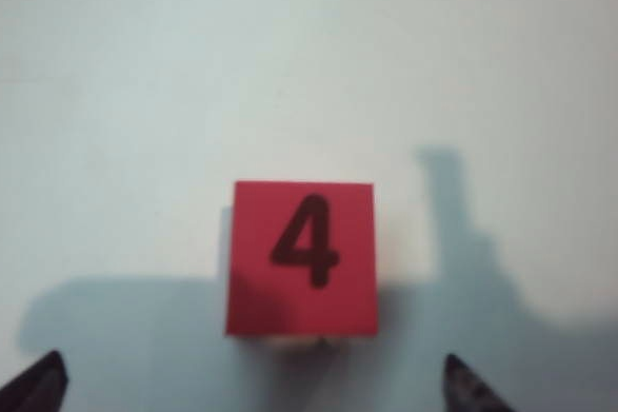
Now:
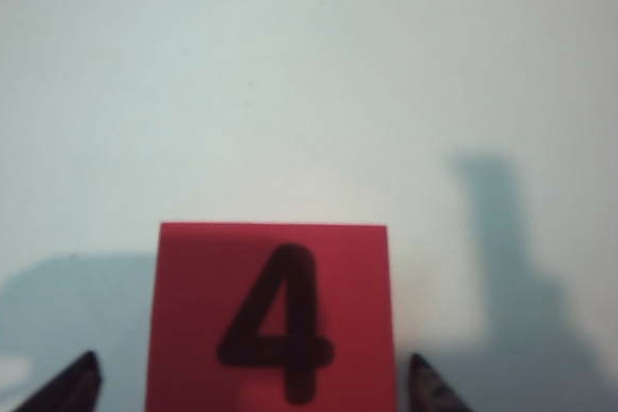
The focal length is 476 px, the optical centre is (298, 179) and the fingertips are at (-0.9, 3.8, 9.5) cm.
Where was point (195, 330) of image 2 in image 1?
[257, 244]
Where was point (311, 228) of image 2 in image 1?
[327, 184]
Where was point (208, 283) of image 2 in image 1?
[265, 217]
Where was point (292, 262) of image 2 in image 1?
[315, 205]
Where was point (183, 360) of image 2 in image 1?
[250, 261]
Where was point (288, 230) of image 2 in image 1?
[313, 185]
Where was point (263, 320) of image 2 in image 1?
[297, 239]
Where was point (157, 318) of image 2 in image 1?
[234, 237]
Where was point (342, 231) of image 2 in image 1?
[346, 187]
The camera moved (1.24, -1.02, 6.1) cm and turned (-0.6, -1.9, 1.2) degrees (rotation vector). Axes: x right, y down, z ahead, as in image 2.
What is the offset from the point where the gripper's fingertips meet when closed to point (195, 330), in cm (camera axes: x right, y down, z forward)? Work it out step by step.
In image 1: (257, 244)
Lens distortion: small
With the camera's turn undone = (257, 244) rotated by (0.6, 1.9, -1.2) degrees = (274, 239)
Parallax in y = 239 − 330 = -91 px
Pixels from centre = 239 − 179 = 60 px
Depth = (focal length × move down − pixels from centre × move ahead) / parallax = (476 × (-1.02) − 60 × 6.1) / (-91) = (-485.52 − 366) / (-91) = -851.52 / (-91) = 9.4 cm
Right of the camera = (x − centre x) × depth / focal length = (195 − 298) × 9.4 / 476 = -2.0 cm
Down from the camera = (y − centre y) × depth / focal length = (330 − 179) × 9.4 / 476 = 3.0 cm
Offset = (right, down, depth) − fingertips = (-2.0, 3.0, 9.4) − (-0.9, 3.8, 9.5) = (-1.1, -0.8, -0.1) cm
If I closed now, would that point be between the fingertips? yes
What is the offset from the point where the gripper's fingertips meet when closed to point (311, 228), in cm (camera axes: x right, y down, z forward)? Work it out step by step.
In image 1: (327, 184)
Lens distortion: small
With the camera's turn undone = (327, 184) rotated by (0.6, 1.9, -1.2) degrees = (343, 178)
Parallax in y = 178 − 228 = -50 px
Pixels from centre = 178 − 179 = -1 px
Depth = (focal length × move down − pixels from centre × move ahead) / parallax = (476 × (-1.02) − (-1) × 6.1) / (-50) = (-485.52 − (-6.1)) / (-50) = -479.42 / (-50) = 9.6 cm
Right of the camera = (x − centre x) × depth / focal length = (311 − 298) × 9.6 / 476 = 0.3 cm
Down from the camera = (y − centre y) × depth / focal length = (228 − 179) × 9.6 / 476 = 1.0 cm
Offset = (right, down, depth) − fingertips = (0.3, 1.0, 9.6) − (-0.9, 3.8, 9.5) = (1.2, -2.8, 0.1) cm
If I closed now, would that point be between the fingertips? no
